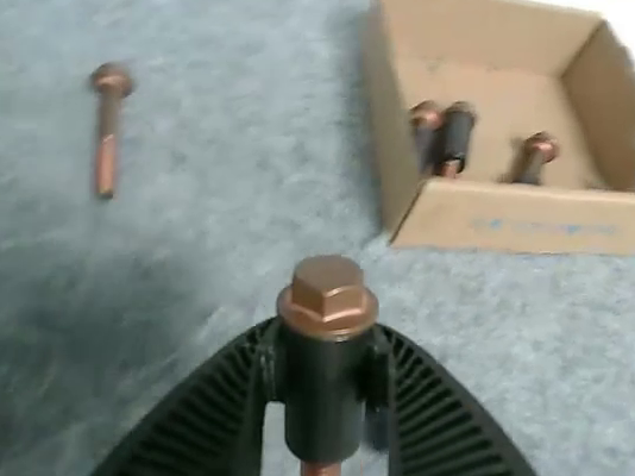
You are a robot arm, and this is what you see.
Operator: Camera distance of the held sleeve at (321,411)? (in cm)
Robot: 11.3 cm
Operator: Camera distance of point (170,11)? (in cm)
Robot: 34.3 cm
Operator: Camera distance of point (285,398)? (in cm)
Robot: 11.7 cm
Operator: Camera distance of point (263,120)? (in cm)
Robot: 30.5 cm
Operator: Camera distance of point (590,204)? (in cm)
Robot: 24.8 cm
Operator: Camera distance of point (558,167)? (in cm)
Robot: 32.6 cm
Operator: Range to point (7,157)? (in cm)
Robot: 25.7 cm
